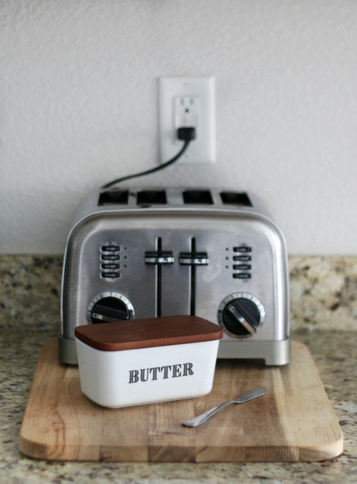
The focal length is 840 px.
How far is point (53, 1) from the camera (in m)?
1.174
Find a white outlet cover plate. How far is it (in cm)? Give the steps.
Location: (199, 118)
Endpoints: (184, 77), (190, 162)
Size in pixels = sqrt((190 - 184)^2 + (162 - 77)^2) = 85 px
Actual size: about 12.1 cm
Distance from the camera = focal length * actual size / size in pixels = 840 * 12.1 / 85 = 119.6 cm
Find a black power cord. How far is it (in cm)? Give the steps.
Location: (182, 136)
Endpoints: (101, 187), (195, 134)
Size in pixels = sqrt((195 - 101)^2 + (187 - 134)^2) = 108 px
Actual size: about 15.3 cm
Distance from the camera = focal length * actual size / size in pixels = 840 * 15.3 / 108 = 119.0 cm
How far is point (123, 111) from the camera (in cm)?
119.6
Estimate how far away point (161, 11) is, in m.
1.180
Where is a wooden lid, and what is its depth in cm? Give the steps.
Location: (148, 333)
Endpoints: (76, 337), (221, 329)
Size in pixels = sqrt((221 - 76)^2 + (337 - 329)^2) = 145 px
Actual size: about 15.7 cm
Distance from the camera = focal length * actual size / size in pixels = 840 * 15.7 / 145 = 91.0 cm
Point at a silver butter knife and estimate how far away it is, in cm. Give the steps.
Location: (219, 407)
Endpoints: (184, 425), (265, 388)
Size in pixels = sqrt((265 - 184)^2 + (425 - 388)^2) = 89 px
Actual size: about 9.6 cm
Distance from the camera = focal length * actual size / size in pixels = 840 * 9.6 / 89 = 90.6 cm
